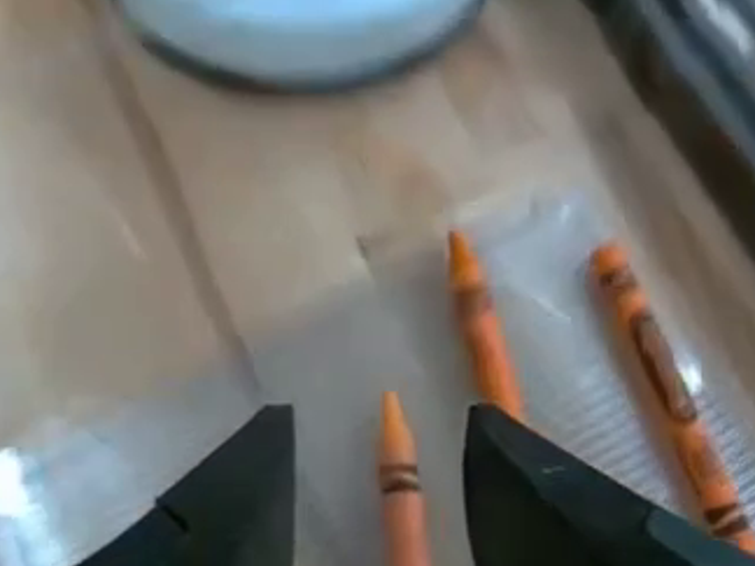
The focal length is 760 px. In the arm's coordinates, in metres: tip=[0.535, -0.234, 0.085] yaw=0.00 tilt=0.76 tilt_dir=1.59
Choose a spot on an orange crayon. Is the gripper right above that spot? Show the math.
Orange crayon: pixel (672, 406)
Where the gripper would land: (374, 524)
Error right in the image ≈ 0.072 m
Error up in the image ≈ 0.027 m
Image right, in the arm's axes = (cos(yaw), sin(yaw)) = (cos(0.00), sin(0.00)) = (1.000, 0.000)
Image up, in the arm's axes = (-sin(yaw), cos(yaw)) = (0.000, 1.000)
Move = error right · image right + error up · image up = 0.072 · (1.000, 0.000) + 0.027 · (0.000, 1.000) = (0.072, 0.027) m
New position = tip + move = (0.535, -0.234) + (0.072, 0.027) = (0.607, -0.207) m
Distance to move = √(0.072² + 0.027²) = 0.077 m
Lined up (within 0.02 m)? 0.077 ≥ 0.02, so no
